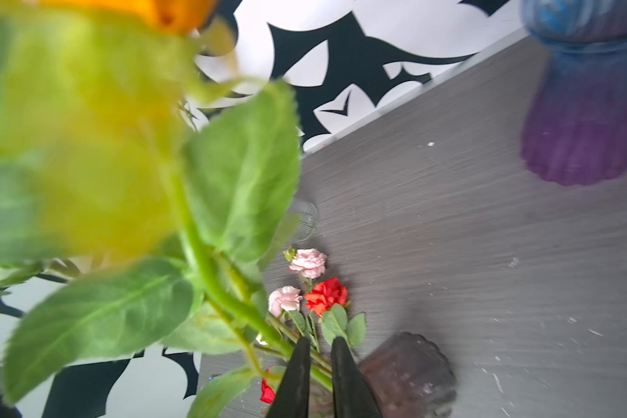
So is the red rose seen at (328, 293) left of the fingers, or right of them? Right.
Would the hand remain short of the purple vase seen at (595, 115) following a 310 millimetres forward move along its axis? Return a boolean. False
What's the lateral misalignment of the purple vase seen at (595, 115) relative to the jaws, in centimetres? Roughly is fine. 23 centimetres to the right.
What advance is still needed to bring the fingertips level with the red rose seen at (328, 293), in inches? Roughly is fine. 10 inches.
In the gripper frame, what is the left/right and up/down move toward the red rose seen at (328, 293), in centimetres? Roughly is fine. 1 centimetre to the right, 22 centimetres down.
